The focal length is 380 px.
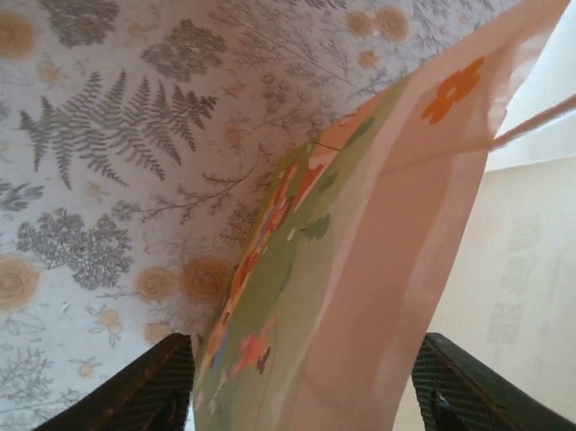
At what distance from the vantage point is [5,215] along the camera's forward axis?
0.292 metres

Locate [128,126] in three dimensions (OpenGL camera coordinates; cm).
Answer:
(-13.4, 7.5, -32.3)

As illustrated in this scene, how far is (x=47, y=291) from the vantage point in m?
0.294

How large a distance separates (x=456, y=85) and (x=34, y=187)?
1.011 ft

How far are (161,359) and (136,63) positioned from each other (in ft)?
1.044

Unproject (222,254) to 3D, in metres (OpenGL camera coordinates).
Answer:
(-0.057, -0.034, -0.333)

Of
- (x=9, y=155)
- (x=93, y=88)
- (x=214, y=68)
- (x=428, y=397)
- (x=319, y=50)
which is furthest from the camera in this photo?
(x=319, y=50)

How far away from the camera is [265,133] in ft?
1.166

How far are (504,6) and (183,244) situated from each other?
46.7 centimetres

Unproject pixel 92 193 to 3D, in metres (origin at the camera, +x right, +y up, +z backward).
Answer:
(-0.158, 0.018, -0.310)

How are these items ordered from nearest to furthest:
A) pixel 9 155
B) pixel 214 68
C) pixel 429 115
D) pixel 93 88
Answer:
pixel 429 115 → pixel 9 155 → pixel 93 88 → pixel 214 68

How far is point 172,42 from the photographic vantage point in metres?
0.341

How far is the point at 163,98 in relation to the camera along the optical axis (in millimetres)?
334

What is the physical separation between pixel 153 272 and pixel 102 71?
17.5 centimetres

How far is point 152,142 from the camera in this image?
32.7 cm

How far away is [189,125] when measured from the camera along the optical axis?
33.7 centimetres

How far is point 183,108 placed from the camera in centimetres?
33.7

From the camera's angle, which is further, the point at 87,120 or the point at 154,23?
the point at 154,23

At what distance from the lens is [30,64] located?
30.8 cm

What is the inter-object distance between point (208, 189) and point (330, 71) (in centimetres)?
17.2

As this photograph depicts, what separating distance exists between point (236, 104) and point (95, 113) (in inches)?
4.67

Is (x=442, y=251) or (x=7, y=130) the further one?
(x=7, y=130)
